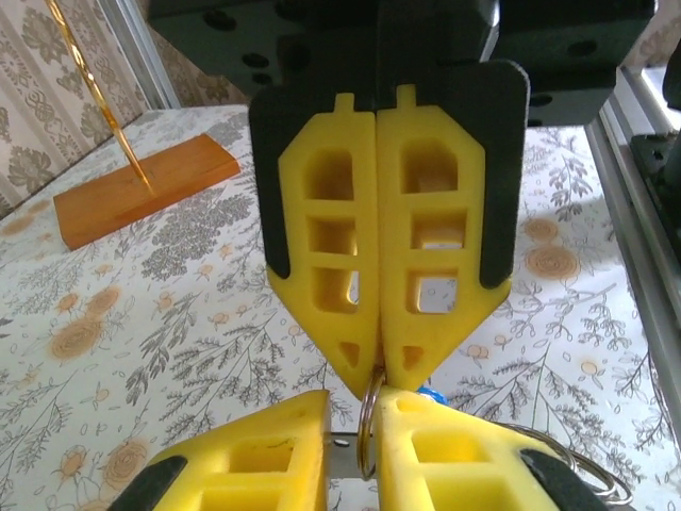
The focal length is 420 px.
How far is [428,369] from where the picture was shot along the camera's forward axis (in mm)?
89

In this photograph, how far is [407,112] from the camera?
76 mm

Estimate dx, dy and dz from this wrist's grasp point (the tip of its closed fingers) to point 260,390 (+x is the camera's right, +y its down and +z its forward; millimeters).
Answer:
(-60, 58, 192)

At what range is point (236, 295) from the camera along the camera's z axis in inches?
14.14

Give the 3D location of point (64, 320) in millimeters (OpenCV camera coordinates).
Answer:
(-253, 59, 371)

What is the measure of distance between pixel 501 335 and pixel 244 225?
27.5 centimetres

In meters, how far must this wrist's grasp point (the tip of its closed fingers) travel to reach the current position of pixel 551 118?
0.095

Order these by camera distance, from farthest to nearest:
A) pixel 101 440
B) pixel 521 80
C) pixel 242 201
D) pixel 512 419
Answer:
pixel 242 201 → pixel 101 440 → pixel 512 419 → pixel 521 80

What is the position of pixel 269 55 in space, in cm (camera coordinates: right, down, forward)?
(-1.7, -4.6, 9.5)

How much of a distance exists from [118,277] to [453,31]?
0.416 m

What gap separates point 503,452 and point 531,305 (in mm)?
262

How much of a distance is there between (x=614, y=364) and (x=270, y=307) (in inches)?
9.70

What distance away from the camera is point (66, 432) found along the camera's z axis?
286 mm

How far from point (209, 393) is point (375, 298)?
245 millimetres

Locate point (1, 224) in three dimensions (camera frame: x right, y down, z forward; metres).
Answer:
(-0.441, -0.041, 0.529)

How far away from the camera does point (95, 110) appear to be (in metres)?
0.680

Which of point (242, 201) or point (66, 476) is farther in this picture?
point (242, 201)

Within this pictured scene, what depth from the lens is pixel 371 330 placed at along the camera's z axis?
8.9 cm

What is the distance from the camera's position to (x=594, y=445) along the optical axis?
22.4 centimetres

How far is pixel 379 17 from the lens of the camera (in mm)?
75

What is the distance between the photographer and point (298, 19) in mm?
83

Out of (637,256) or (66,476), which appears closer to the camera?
(66,476)

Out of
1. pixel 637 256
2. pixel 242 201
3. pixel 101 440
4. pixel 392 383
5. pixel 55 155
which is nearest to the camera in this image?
pixel 392 383

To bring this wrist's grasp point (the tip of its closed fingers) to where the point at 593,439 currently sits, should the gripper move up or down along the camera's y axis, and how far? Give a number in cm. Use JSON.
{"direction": "down", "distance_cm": 6.7}

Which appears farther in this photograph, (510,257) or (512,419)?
(512,419)

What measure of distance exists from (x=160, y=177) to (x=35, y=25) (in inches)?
12.48

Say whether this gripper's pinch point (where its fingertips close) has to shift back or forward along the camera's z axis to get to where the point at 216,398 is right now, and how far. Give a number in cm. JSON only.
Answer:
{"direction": "forward", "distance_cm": 19.2}
